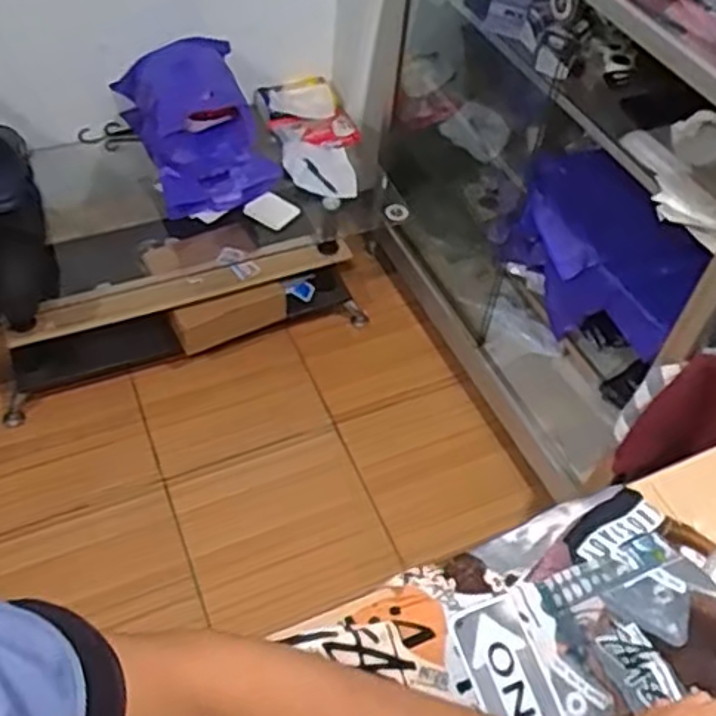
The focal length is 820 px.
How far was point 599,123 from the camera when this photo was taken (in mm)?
1374

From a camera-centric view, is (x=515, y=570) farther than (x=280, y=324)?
No

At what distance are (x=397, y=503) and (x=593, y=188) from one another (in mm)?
757

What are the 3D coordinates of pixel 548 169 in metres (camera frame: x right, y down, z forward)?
(0.362, -0.360, 1.543)

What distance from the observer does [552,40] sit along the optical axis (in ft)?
4.483

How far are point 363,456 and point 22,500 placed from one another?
28.53 inches

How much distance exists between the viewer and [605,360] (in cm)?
155.9

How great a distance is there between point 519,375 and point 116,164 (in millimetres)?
1050

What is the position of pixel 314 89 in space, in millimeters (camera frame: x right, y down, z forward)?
(-105, -644, 1926)

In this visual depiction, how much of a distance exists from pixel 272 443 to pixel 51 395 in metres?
0.504

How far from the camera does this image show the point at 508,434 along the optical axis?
1.869m

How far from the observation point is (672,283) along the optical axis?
4.618 feet

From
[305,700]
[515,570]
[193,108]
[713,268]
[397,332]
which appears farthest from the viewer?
[397,332]

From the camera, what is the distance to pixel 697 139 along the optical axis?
1333mm

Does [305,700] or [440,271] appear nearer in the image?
[305,700]

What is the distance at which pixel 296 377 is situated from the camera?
1.932 meters

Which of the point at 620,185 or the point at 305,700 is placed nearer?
the point at 305,700

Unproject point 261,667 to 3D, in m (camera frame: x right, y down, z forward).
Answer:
(-0.050, 0.158, 0.433)

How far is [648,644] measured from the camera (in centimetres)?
62.9

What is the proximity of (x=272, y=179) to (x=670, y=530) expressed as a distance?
4.114 ft

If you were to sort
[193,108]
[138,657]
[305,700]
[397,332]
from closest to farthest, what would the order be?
[138,657]
[305,700]
[193,108]
[397,332]

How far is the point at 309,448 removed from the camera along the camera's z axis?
1835 mm

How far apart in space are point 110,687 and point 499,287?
1.557 metres
